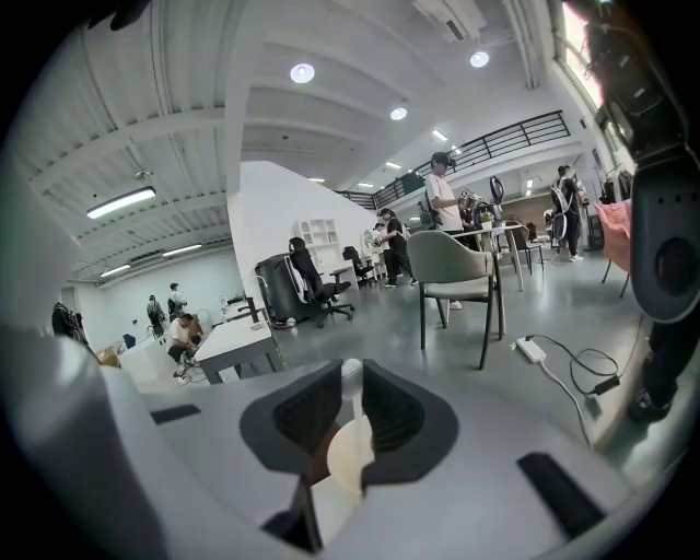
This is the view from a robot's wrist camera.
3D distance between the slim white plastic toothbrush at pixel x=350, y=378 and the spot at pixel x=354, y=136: 829.6 cm
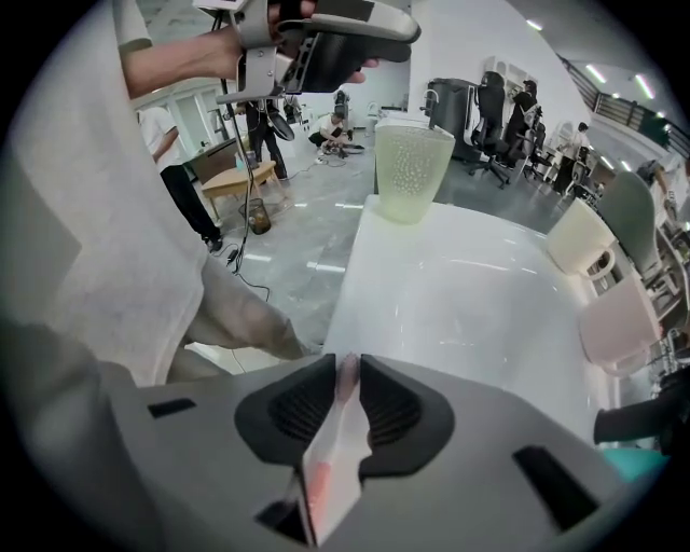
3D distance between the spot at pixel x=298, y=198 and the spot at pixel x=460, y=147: 224.2 cm
